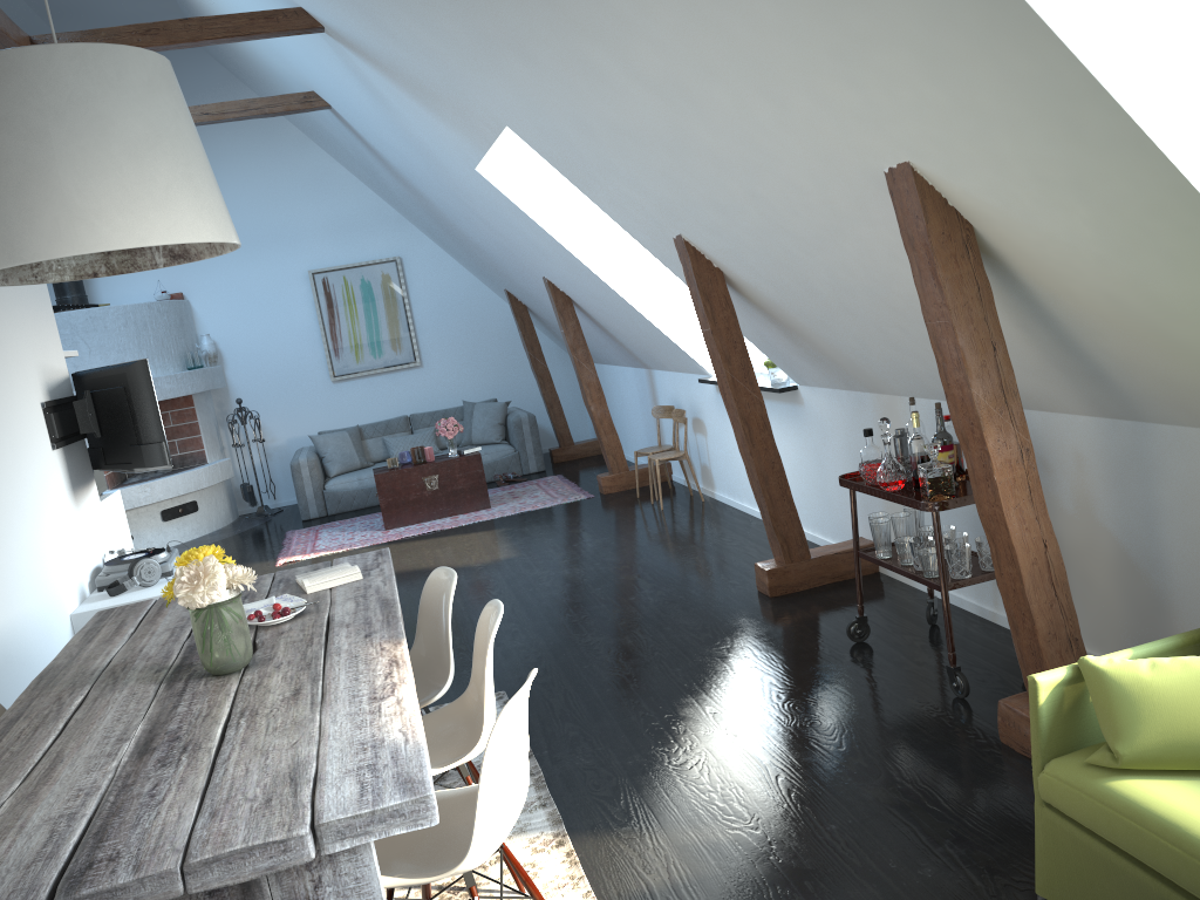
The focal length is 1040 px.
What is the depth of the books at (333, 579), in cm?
385.1
